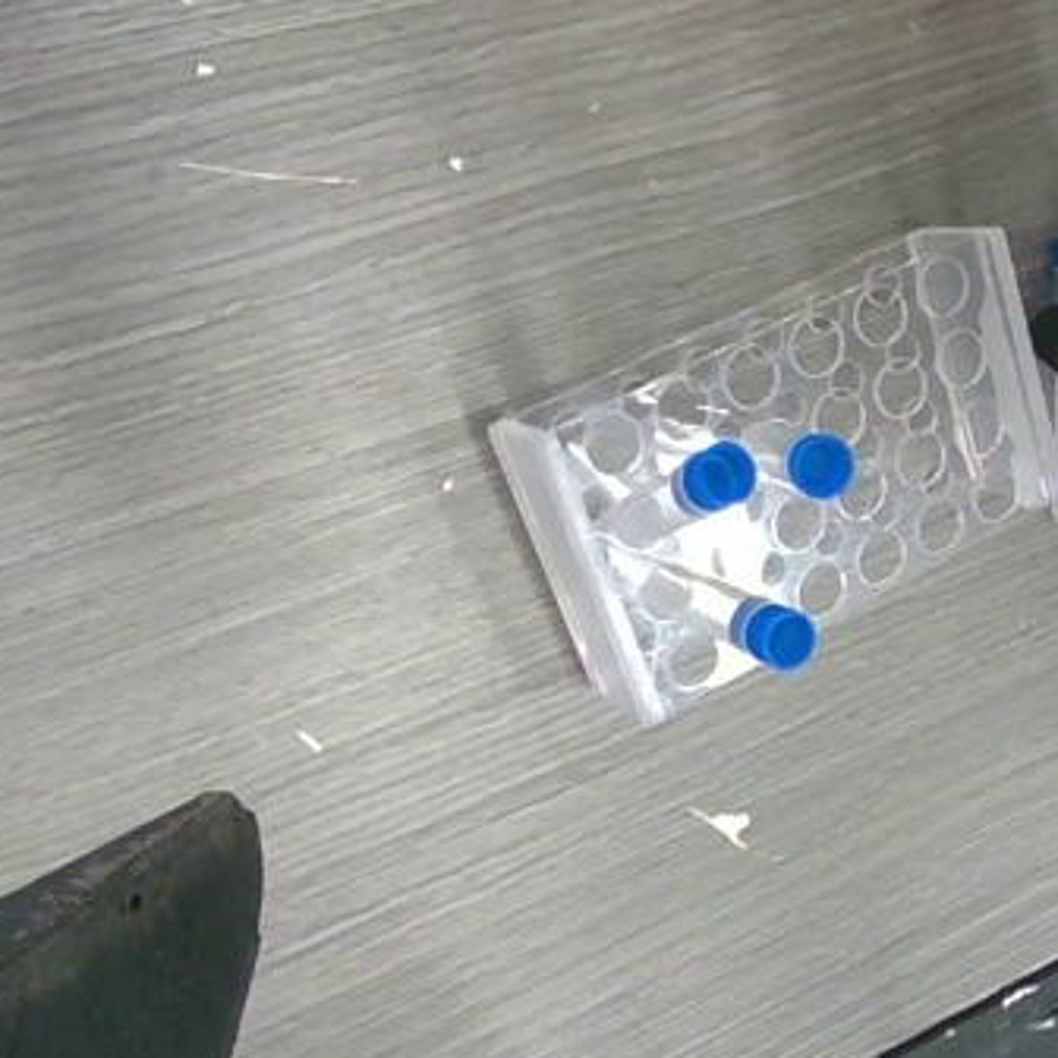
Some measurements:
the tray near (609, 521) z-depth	31 centimetres
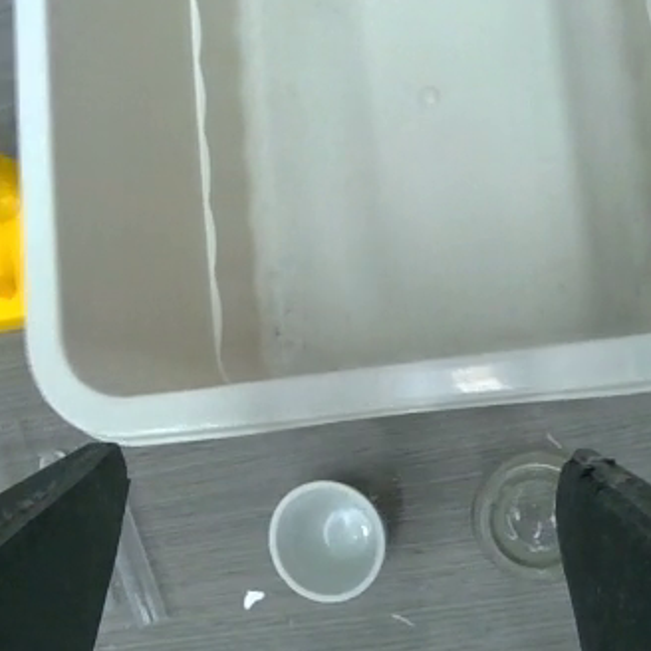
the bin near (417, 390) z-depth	21 centimetres
